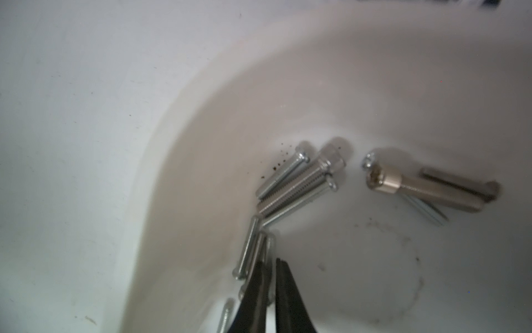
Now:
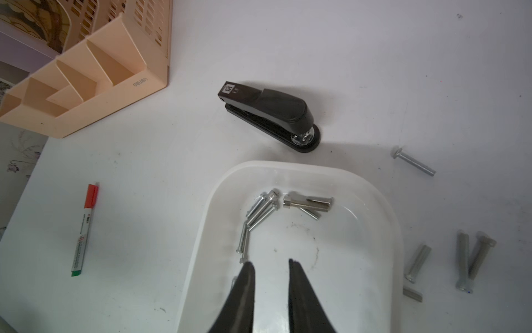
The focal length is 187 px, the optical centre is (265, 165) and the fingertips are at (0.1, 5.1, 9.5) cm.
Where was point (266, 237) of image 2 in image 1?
[304, 239]
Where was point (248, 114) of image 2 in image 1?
out of view
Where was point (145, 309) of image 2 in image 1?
[62, 316]
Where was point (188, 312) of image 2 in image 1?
out of view
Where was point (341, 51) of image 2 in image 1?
out of view
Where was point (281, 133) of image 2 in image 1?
out of view
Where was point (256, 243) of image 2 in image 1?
[280, 249]
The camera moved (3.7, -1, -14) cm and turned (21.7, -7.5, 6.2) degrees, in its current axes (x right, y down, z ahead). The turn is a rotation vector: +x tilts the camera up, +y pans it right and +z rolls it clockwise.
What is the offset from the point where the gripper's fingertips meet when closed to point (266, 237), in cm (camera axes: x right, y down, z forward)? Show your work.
Match in image 1: (304, 239)
Lens distortion: small
With the camera's turn undone = (304, 239) rotated by (-21.7, 7.5, -6.2) degrees = (361, 339)
Disparity in y = 339 - 237 = 102 px
Pixels from centre = 339 - 165 = 174 px
Depth = (focal length * move down - pixels from centre * move ahead) / disparity = (187 * (-1) - 174 * (-14)) / 102 = (-187 - (-2436)) / 102 = 2249 / 102 = 22.0 cm
Right of the camera ≈ 0.1 cm
Down from the camera ≈ 7.9 cm
From the fingertips = (right, down, depth) - fingertips = (0.1, 7.9, 22.0) - (0.1, 5.1, 9.5) = (0.0, 2.8, 12.5) cm
Between the fingers? no
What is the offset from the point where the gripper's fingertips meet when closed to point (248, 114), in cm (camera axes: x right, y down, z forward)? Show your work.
Match in image 1: out of view, so can't triangulate
Estimated depth ≈ 25.9 cm
Right of the camera ≈ -2.5 cm
Down from the camera ≈ -6.7 cm
From the fingertips = (right, down, depth) - fingertips = (-2.5, -6.7, 25.9) - (0.1, 5.1, 9.5) = (-2.6, -11.8, 16.4) cm
Between the fingers? no
